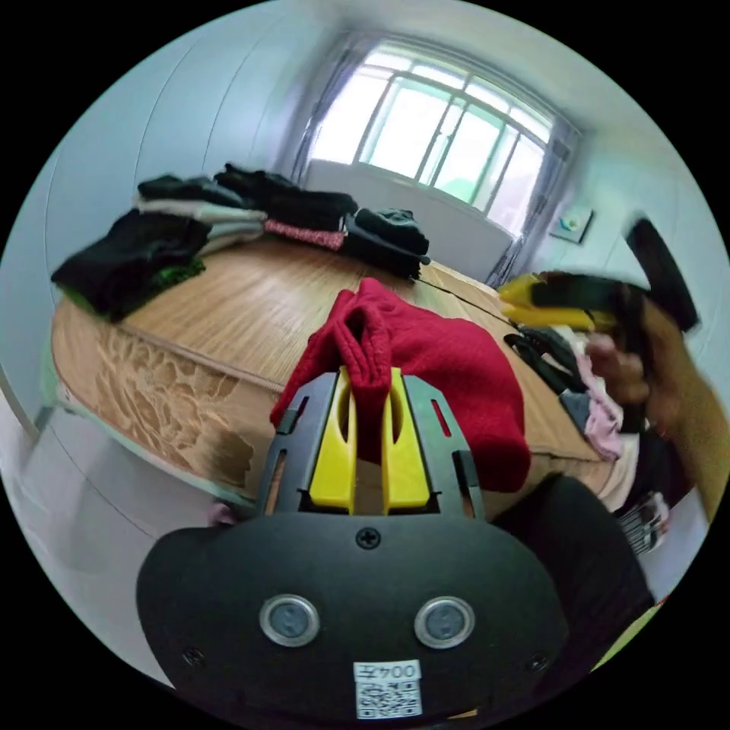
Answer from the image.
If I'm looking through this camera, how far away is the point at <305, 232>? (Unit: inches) 33 in.
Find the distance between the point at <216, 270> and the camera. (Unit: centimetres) 47 cm.
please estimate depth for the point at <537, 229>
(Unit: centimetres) 208 cm.
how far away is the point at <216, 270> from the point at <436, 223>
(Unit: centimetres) 285 cm.
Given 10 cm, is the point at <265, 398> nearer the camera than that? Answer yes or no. No.
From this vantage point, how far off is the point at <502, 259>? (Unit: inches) 100 in.
